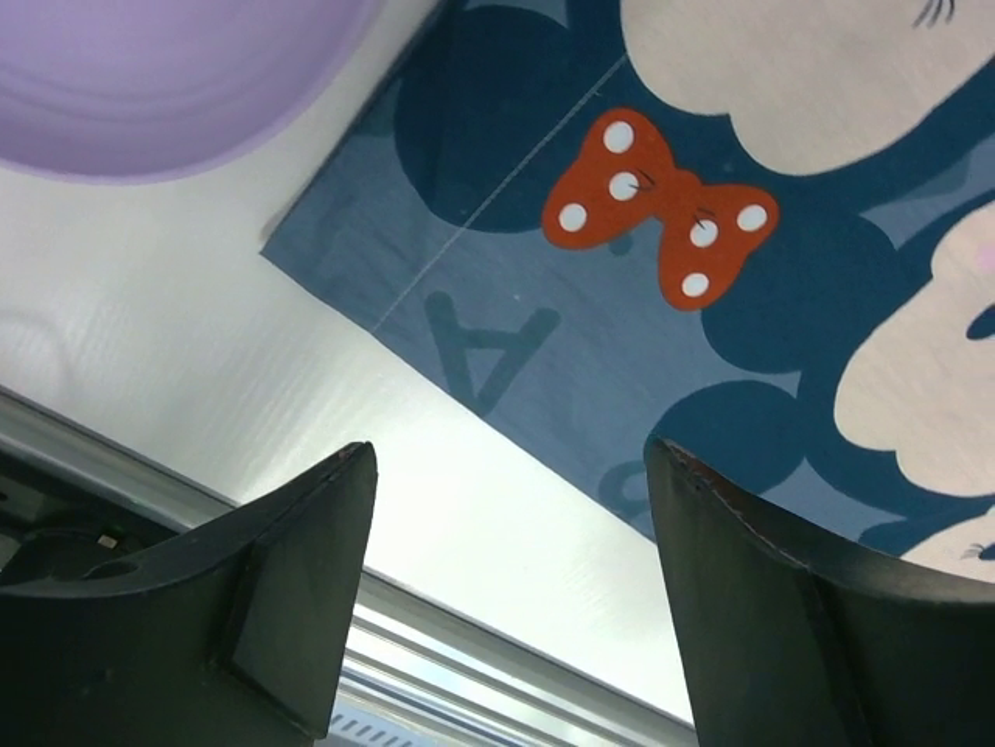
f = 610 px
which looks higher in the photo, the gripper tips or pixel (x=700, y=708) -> The gripper tips.
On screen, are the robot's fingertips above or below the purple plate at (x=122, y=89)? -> Below.
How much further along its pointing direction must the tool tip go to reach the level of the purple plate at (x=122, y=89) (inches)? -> Approx. 4.3 in.
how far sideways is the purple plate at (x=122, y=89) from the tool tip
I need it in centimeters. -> 12.4 cm to the left.
